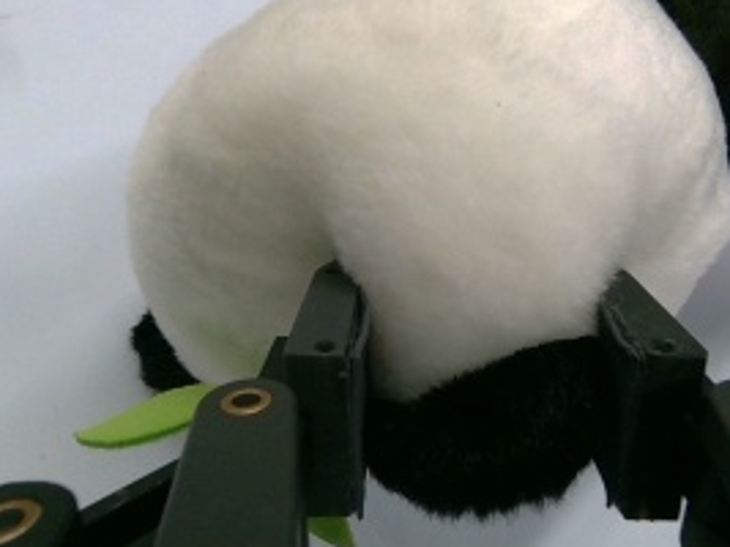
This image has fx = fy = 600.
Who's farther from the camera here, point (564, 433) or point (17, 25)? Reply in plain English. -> Point (17, 25) is further.
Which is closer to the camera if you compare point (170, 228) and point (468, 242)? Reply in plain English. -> point (468, 242)
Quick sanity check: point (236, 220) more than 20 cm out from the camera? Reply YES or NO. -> NO
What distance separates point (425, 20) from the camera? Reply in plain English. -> Its depth is about 10.0 cm.
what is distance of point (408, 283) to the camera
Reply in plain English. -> 8.9 cm or so.
